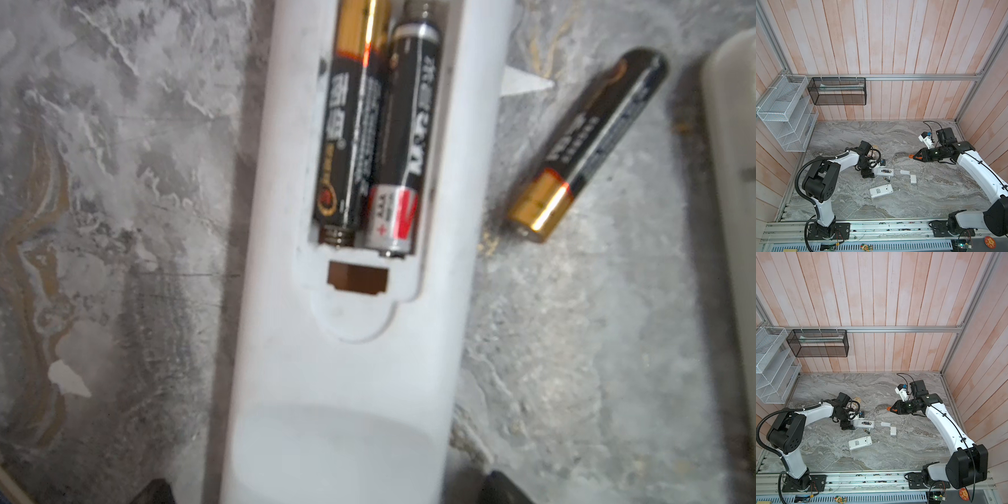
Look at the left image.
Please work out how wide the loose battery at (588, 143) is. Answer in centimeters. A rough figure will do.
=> 1
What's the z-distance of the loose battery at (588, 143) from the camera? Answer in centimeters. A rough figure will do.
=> 8
